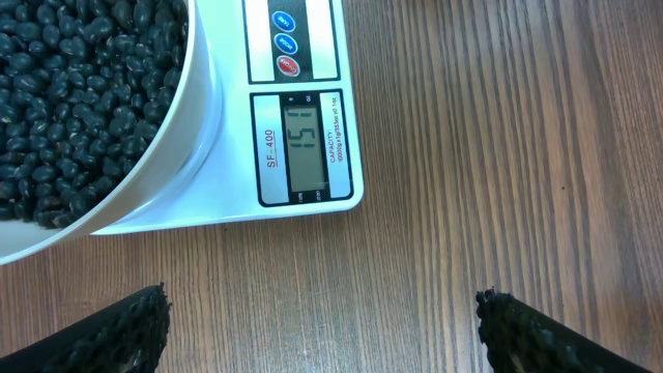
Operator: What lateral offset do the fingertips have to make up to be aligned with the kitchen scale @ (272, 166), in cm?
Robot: Left by 3.4 cm.
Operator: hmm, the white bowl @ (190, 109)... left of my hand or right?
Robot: Left.
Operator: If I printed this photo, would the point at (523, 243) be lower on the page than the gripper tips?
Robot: No.
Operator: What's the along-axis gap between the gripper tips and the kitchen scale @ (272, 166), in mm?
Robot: Approx. 111 mm.
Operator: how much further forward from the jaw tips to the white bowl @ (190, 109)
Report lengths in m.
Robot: Approx. 0.056 m.
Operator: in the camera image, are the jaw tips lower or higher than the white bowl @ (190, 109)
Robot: Lower.
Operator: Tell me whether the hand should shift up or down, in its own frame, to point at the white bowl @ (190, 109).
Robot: Up.
